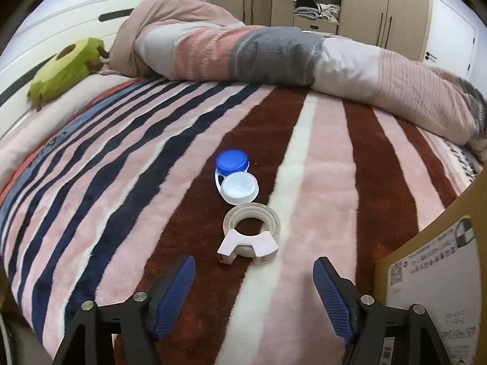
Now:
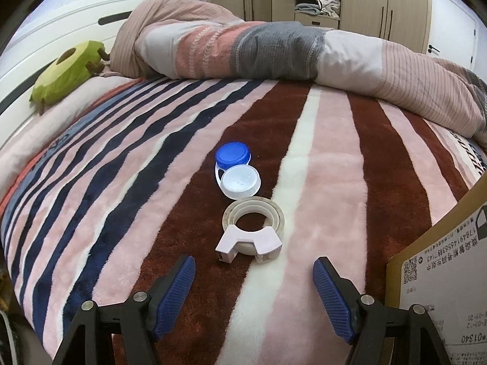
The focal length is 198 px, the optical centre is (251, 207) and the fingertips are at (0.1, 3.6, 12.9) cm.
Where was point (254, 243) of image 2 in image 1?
[253, 246]
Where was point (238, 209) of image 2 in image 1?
[238, 214]
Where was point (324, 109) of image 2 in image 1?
[320, 117]
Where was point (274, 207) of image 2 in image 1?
[271, 213]
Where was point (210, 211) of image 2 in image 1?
[210, 215]
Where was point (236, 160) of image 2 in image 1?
[235, 167]
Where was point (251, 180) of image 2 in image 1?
[250, 187]
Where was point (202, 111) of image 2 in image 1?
[201, 116]
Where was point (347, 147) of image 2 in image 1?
[341, 156]
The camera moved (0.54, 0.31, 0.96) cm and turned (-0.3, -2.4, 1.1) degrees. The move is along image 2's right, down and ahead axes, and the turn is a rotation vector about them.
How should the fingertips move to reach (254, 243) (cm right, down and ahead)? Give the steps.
In image 1: (253, 246)
Lens distortion: small
Corrected for the turn = (253, 246) rotated by (0.3, 2.4, -1.1) degrees = (262, 245)
Shift in x = 262 - 254 = 8 px, too small to triangulate
Depth: about 11.9 cm
Right of the camera = (x - centre x) * depth / focal length = (254 - 251) * 11.9 / 198 = 0.2 cm
Down from the camera = (y - centre y) * depth / focal length = (243 - 207) * 11.9 / 198 = 2.2 cm
From the fingertips = (right, down, depth) - fingertips = (0.2, 2.2, 11.9) - (0.1, 3.6, 12.9) = (0.1, -1.4, -1.0) cm
Would closing now pinch that exact spot? maybe
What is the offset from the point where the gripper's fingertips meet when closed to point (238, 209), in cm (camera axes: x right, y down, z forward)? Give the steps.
In image 1: (238, 214)
Lens distortion: small
Corrected for the turn = (238, 214) rotated by (0.3, 2.4, -1.1) degrees = (246, 213)
Shift in x = 246 - 238 = 8 px, too small to triangulate
Depth: about 14.1 cm
Right of the camera = (x - centre x) * depth / focal length = (238 - 251) * 14.1 / 198 = -0.9 cm
Down from the camera = (y - centre y) * depth / focal length = (209 - 207) * 14.1 / 198 = 0.1 cm
From the fingertips = (right, down, depth) - fingertips = (-0.9, 0.1, 14.1) - (0.1, 3.6, 12.9) = (-1.0, -3.5, 1.2) cm
Would closing now pinch that exact spot? no
